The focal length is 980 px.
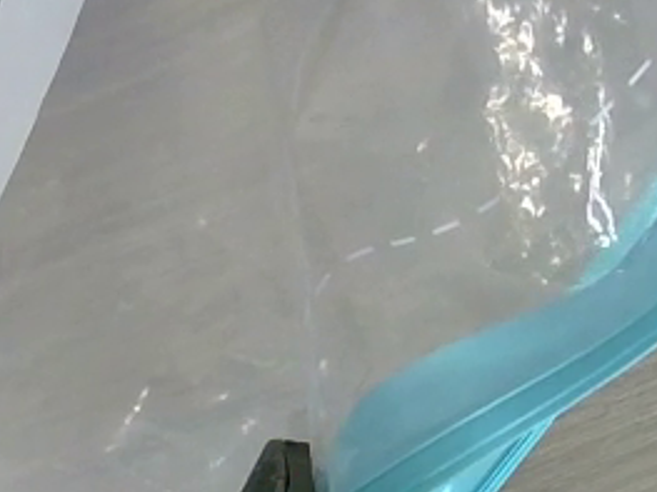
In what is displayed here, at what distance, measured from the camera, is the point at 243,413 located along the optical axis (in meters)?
0.283

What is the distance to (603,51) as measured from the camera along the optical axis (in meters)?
0.270

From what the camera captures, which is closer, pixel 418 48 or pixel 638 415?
pixel 418 48

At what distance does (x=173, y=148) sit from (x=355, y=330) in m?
0.075

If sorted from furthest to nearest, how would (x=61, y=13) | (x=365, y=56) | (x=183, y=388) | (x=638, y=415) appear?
(x=638, y=415) → (x=183, y=388) → (x=365, y=56) → (x=61, y=13)

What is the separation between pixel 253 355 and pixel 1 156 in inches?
3.39

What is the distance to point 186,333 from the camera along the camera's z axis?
269mm

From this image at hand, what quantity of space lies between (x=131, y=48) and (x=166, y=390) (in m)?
0.094

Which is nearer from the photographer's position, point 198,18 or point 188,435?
point 198,18

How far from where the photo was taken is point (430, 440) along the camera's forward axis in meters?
0.130

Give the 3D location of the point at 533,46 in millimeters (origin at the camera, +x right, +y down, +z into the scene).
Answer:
(54, -52, 265)

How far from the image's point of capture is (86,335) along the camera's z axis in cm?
26.2

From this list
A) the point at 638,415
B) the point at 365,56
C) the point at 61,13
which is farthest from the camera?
the point at 638,415

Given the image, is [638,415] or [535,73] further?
[638,415]

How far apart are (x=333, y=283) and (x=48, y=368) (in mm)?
81

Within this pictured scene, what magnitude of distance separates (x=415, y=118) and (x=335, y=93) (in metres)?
0.024

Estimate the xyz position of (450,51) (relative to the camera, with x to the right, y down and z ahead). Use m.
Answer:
(0.032, -0.050, 0.260)

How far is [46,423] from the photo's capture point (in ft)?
0.881

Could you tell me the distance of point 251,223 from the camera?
0.860ft

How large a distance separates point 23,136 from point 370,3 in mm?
90

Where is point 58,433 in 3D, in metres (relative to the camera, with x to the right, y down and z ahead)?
(-0.075, 0.052, 0.271)

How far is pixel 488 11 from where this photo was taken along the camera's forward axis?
25.8 centimetres

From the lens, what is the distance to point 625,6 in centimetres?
26.6
